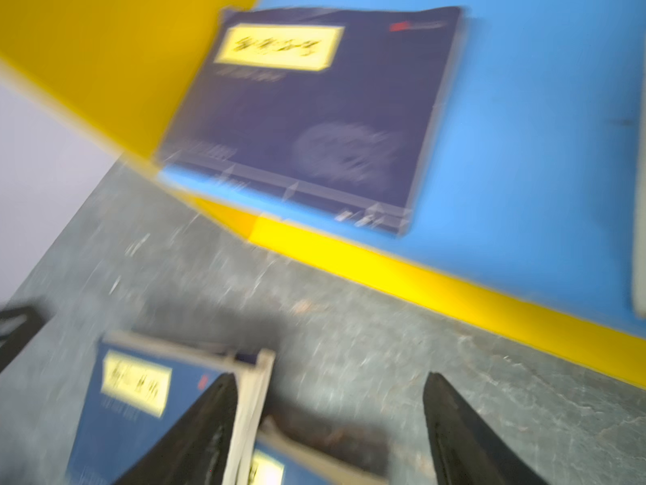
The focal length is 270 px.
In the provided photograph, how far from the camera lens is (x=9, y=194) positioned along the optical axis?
398 millimetres

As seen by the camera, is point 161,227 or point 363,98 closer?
point 363,98

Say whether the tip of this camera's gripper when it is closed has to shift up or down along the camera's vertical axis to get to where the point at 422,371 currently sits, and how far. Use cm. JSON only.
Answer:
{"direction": "down", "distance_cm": 6.1}

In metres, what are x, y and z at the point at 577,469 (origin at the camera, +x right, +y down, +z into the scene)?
(0.187, 0.156, 0.201)

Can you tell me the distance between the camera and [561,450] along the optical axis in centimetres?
20.6

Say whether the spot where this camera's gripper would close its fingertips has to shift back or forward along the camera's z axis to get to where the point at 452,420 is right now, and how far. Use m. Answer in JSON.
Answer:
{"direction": "back", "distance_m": 0.026}

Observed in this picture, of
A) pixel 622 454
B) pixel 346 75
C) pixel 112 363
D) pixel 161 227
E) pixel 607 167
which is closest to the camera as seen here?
pixel 607 167

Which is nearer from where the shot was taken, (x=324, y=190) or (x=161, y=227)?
(x=324, y=190)

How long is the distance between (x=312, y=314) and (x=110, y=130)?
0.22m

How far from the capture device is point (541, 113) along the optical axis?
0.14m

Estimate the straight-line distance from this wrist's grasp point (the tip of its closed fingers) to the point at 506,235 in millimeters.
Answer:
107

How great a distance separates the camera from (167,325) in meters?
0.34

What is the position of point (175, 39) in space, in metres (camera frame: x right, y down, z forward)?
(-0.104, -0.135, 0.190)

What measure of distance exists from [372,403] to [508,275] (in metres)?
0.18

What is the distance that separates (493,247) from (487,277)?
0.047ft

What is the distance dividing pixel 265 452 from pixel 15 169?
0.50 m

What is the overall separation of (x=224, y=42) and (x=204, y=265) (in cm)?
23.2

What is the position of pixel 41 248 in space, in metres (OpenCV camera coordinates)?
(-0.446, 0.008, 0.441)

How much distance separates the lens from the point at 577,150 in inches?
5.21

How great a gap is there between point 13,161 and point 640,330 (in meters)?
0.65

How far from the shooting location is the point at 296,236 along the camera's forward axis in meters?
0.31

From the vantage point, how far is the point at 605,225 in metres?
0.12

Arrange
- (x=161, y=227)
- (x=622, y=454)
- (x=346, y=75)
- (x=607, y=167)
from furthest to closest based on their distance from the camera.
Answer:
1. (x=161, y=227)
2. (x=622, y=454)
3. (x=346, y=75)
4. (x=607, y=167)

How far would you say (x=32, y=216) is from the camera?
0.42 metres

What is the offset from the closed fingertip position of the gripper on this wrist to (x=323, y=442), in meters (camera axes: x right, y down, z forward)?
(0.000, 0.121, 0.155)

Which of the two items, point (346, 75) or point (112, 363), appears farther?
point (112, 363)

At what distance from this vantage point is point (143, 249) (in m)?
0.39
